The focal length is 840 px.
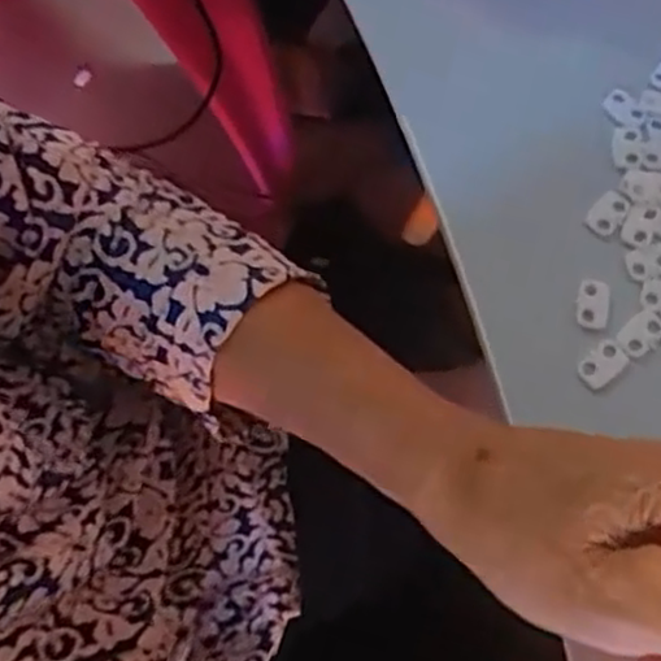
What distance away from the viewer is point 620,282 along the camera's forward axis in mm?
299

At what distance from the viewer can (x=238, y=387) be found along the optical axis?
31.8 centimetres

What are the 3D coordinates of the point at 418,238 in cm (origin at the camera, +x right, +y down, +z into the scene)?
(10.8, -11.2, 98.5)

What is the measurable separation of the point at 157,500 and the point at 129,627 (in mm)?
51

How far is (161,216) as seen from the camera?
0.339 meters

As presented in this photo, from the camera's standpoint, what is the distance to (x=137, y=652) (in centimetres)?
35.8

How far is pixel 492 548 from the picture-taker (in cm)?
23.1

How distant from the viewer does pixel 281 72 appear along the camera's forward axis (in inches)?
43.01

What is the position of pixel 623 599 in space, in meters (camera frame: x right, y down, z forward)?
(0.074, 0.066, 0.208)

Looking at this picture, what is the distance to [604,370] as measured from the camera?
292 mm

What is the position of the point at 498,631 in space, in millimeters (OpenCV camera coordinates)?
(90, 152, 448)

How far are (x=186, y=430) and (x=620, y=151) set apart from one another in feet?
0.787

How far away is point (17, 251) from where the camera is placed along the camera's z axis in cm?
32.4

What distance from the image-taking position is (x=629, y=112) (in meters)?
0.315

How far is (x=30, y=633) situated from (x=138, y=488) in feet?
0.214

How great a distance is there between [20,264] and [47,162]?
0.038 meters
